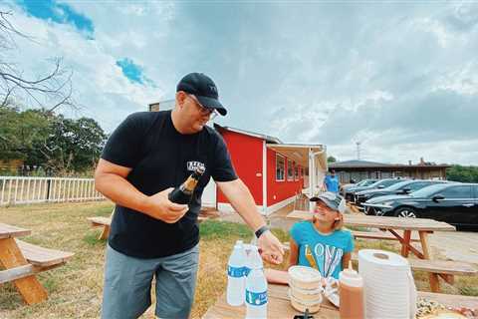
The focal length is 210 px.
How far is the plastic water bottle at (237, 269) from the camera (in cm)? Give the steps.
Endpoints: (237, 240), (235, 306)
Actual size ≈ 33.9 cm
Size in pixels = √((237 − 235)² + (306 − 240)²) = 66 px
Distance from the camera = focal length × actual size ÷ size in pixels = 210 × 33.9 ÷ 66 = 107.9 cm
